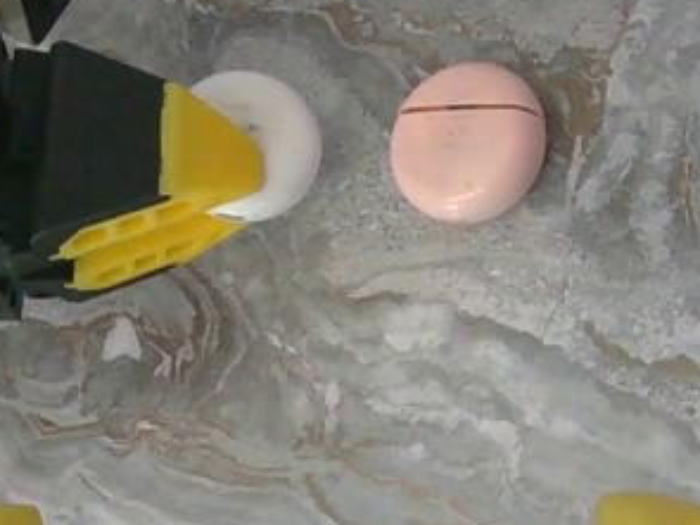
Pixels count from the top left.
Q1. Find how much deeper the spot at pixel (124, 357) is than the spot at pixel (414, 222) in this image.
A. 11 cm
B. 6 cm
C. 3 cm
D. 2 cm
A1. B

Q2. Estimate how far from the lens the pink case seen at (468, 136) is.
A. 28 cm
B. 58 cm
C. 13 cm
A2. A

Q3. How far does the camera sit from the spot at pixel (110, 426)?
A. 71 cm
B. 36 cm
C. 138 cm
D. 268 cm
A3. B

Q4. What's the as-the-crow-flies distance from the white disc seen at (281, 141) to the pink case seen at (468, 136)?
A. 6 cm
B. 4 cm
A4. A

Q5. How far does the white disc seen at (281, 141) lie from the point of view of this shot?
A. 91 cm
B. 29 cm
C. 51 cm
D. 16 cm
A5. B

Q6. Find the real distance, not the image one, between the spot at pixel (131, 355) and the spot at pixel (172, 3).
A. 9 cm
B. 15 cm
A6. B

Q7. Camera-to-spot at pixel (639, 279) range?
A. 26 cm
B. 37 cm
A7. A

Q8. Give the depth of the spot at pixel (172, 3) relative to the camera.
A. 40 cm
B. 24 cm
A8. A

